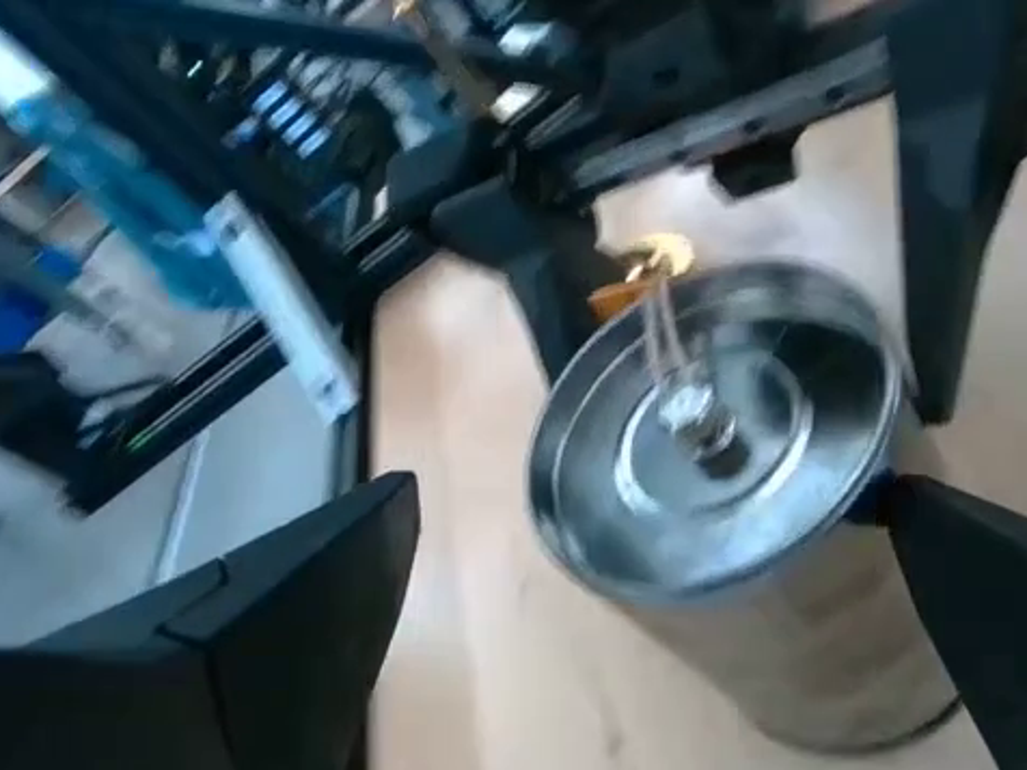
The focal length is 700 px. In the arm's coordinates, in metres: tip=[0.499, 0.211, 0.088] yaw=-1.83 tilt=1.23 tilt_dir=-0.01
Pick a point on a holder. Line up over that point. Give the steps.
Holder: pixel (719, 486)
Where the gripper would land: (695, 533)
Offset right in the picture ≈ 0.005 m
Offset up in the picture ≈ 0.008 m
Picture right, in the arm's axes = (cos(yaw), sin(yaw)) = (cos(-1.83), sin(-1.83)) = (-0.256, -0.967)
Picture up, in the arm's axes = (-sin(yaw), cos(yaw)) = (0.967, -0.256)
Move = offset right × picture right + offset up × picture up = 0.005 × (-0.256, -0.967) + 0.008 × (0.967, -0.256) = (0.006, -0.007) m
Target = tip + move = (0.499, 0.211) + (0.006, -0.007) = (0.505, 0.204) m
Distance to move = √(0.006² + (-0.007)²) = 0.009 m
Lined up before moving (within 0.02 m)? 0.009 < 0.02, so yes
